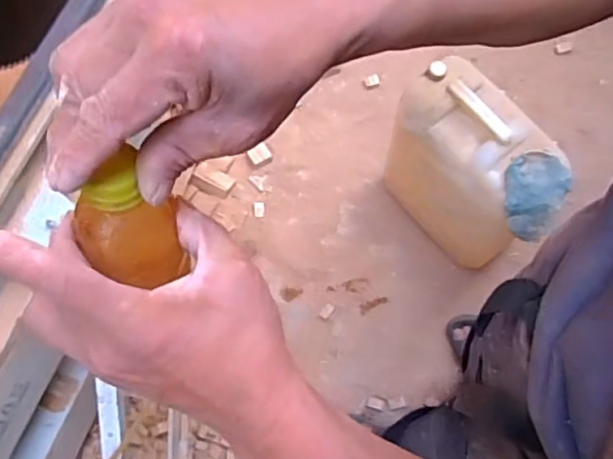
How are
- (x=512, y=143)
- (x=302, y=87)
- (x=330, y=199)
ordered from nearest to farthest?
(x=302, y=87), (x=512, y=143), (x=330, y=199)

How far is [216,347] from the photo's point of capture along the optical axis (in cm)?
29.2

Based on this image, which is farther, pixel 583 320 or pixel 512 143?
pixel 512 143

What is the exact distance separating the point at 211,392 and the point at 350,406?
1158 millimetres

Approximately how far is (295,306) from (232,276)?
1.18 meters

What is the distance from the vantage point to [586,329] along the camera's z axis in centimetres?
33.5

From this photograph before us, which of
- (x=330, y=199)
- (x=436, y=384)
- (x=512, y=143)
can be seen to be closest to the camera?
(x=512, y=143)

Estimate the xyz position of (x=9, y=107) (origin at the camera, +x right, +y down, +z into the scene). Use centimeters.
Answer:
(-40.4, -16.7, 85.2)

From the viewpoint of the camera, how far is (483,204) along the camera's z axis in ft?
3.68

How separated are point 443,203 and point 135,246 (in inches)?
39.38

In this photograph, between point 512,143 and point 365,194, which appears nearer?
point 512,143

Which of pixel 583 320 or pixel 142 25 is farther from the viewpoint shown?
pixel 583 320

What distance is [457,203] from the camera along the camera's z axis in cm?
120.3

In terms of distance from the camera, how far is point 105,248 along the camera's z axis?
330mm

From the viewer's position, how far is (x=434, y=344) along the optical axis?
1.45 meters

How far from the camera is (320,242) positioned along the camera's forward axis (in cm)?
154.7

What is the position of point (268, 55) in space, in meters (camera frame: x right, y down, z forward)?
(-0.016, -0.076, 0.264)

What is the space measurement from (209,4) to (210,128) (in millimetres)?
54

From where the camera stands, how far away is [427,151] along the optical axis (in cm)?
115.5

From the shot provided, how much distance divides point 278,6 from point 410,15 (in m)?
0.07

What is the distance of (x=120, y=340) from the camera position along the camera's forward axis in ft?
0.91

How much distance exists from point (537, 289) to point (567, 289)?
0.275 ft

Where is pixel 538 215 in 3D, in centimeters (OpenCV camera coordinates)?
(41.8, -2.6, 105.7)
